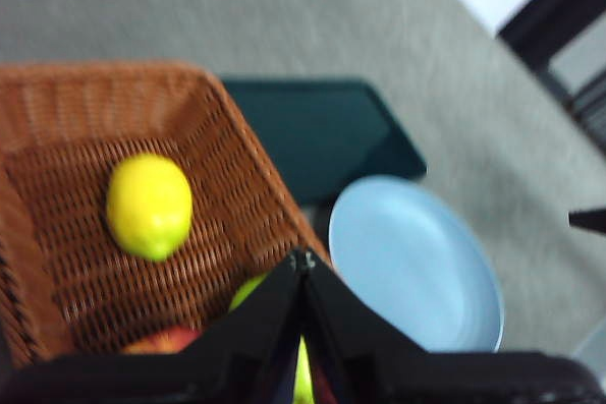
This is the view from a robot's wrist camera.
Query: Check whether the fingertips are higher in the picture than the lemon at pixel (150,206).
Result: No
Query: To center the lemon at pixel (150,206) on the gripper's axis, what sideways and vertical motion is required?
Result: Left 10 centimetres, down 5 centimetres
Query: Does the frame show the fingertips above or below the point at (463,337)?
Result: Above
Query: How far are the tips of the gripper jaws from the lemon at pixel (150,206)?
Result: Around 19 centimetres
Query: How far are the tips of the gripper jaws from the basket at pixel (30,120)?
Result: Around 28 centimetres
